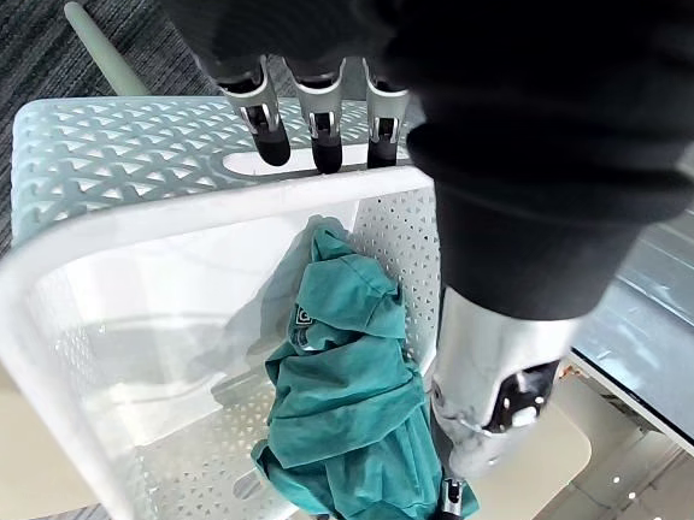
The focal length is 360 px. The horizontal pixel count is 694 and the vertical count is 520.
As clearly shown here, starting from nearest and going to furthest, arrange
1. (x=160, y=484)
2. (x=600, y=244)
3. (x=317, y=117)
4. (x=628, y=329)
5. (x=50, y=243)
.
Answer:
(x=600, y=244) → (x=50, y=243) → (x=317, y=117) → (x=160, y=484) → (x=628, y=329)

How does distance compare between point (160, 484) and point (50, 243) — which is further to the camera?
point (160, 484)

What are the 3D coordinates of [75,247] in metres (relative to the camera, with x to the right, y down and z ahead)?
(-0.068, -0.003, 0.095)

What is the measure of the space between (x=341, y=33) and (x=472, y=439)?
0.332 feet

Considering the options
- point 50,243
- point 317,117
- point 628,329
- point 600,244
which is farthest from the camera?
point 628,329

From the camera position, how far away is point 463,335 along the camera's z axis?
3.12 inches

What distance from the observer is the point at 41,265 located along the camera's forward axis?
93mm

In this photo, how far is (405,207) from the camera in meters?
0.318

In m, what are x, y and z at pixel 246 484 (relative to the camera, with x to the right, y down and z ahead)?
(-0.091, 0.203, 0.333)

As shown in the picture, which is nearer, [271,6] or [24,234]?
[271,6]

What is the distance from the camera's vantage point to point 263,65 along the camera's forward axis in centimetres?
9.8

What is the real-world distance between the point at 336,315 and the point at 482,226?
10.05 inches

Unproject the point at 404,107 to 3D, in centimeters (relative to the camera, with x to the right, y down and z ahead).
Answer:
(2.0, -5.5, 12.9)

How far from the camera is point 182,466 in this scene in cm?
32.9

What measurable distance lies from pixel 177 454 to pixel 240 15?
375 mm

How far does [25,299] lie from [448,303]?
0.104 meters

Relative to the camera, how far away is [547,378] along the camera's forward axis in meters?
0.082

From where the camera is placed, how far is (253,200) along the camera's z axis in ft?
0.433

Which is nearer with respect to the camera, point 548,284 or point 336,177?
point 548,284

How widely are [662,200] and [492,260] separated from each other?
2.4cm

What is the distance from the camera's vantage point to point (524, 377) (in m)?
0.079

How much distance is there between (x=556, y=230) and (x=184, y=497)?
0.375 meters

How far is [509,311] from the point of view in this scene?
2.68 inches
